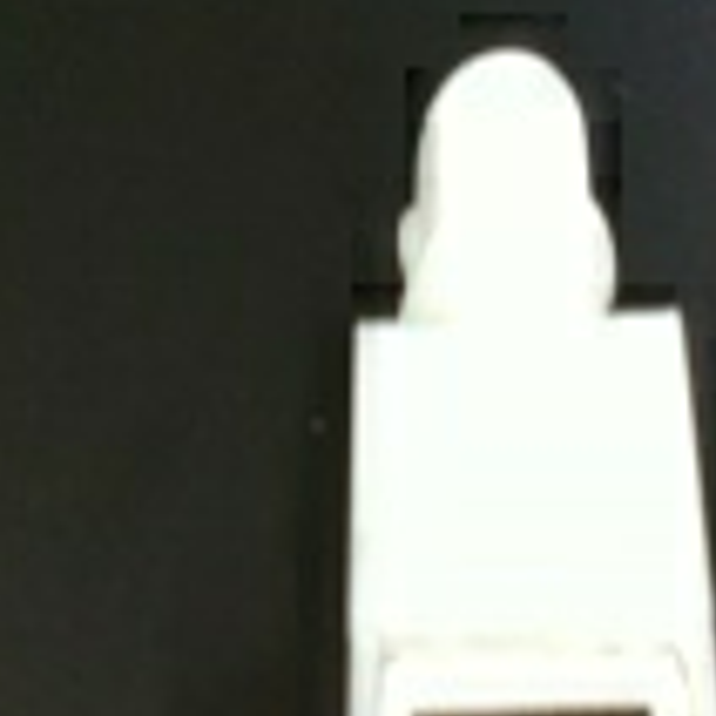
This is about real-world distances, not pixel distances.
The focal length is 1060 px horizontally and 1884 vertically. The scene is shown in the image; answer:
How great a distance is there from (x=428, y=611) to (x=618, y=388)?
0.070 feet

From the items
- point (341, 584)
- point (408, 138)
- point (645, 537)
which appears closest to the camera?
point (645, 537)

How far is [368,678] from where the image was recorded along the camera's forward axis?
8.9 centimetres

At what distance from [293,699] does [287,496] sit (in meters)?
0.015

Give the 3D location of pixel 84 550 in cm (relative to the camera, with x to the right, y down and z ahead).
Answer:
(-3.2, 1.3, 13.1)

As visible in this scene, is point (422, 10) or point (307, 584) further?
point (422, 10)

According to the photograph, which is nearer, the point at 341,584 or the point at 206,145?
the point at 341,584

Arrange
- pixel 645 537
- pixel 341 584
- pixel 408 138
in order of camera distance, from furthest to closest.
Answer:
pixel 408 138 > pixel 341 584 > pixel 645 537

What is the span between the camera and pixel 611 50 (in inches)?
5.99

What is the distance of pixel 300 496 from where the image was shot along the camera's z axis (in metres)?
0.131

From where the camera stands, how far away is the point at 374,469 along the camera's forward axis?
95 millimetres

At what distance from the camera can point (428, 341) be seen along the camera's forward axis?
99 mm

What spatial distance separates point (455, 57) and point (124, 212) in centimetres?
4.8

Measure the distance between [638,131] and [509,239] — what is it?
0.060 m

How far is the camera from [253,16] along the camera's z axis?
16.0cm

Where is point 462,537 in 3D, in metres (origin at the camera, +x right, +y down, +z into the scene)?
(0.009, 0.009, 0.092)

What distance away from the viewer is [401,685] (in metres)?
0.088

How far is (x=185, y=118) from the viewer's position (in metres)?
0.154

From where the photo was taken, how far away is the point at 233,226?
0.146m

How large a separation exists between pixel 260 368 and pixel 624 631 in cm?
6.2

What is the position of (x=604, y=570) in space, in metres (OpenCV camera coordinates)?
(0.021, 0.010, 0.089)
